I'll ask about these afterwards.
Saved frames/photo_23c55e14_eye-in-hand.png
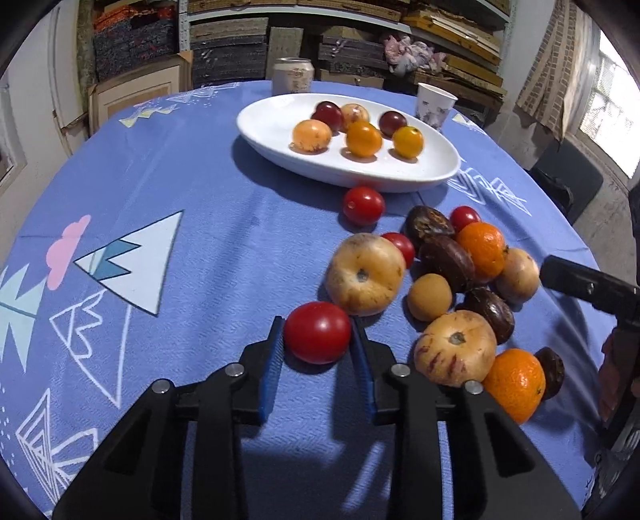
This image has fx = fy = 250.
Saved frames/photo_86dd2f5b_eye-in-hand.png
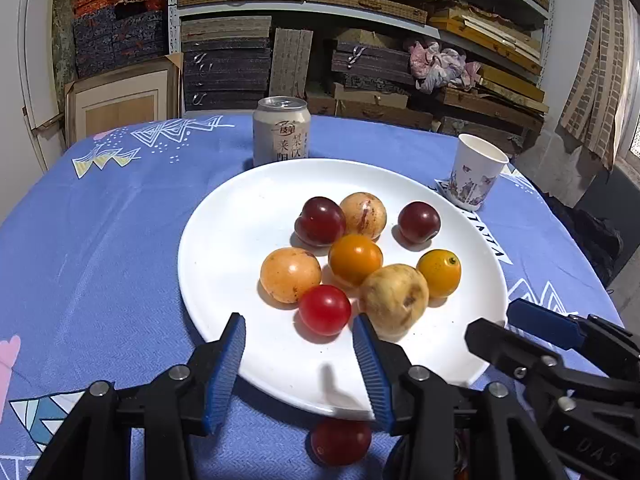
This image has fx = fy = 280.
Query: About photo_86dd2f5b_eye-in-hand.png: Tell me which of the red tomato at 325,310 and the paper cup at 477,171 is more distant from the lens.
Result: The paper cup
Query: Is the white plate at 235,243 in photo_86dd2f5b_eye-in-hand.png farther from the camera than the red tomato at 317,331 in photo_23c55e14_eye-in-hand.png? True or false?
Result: True
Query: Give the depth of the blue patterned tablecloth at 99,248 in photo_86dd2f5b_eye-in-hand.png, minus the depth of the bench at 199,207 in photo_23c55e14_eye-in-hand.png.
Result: 3.8 centimetres
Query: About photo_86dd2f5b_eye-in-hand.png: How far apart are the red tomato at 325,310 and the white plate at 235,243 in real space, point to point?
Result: Around 10.0 centimetres
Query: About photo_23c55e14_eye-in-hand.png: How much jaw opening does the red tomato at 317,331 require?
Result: Around 3.1 centimetres
